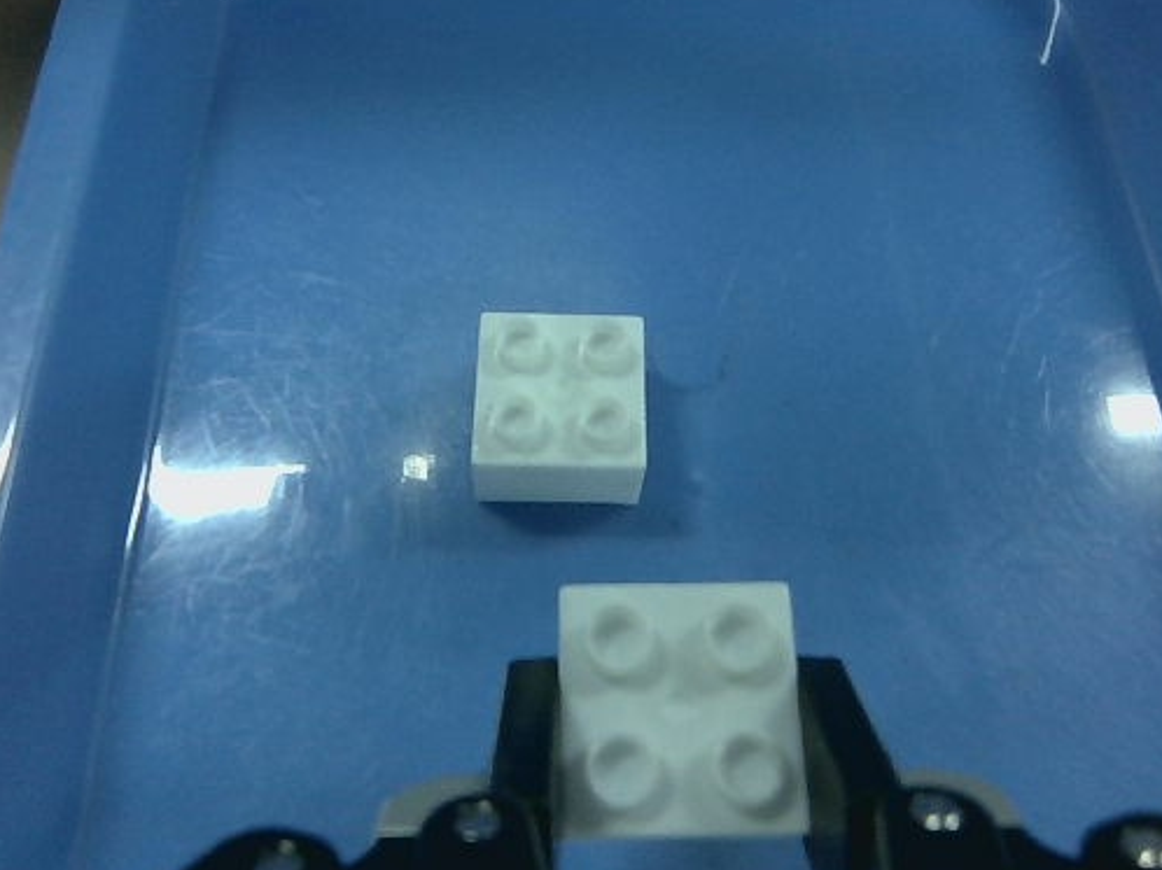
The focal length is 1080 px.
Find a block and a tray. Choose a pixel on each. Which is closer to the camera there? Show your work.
Block: at (680, 731), depth ≈ 14.1 cm
Tray: at (908, 115), depth ≈ 26.4 cm
Compare the depths: 14.1 < 26.4
Closer: block
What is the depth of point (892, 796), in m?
0.114
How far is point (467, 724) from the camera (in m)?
0.191
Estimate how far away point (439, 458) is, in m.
0.216
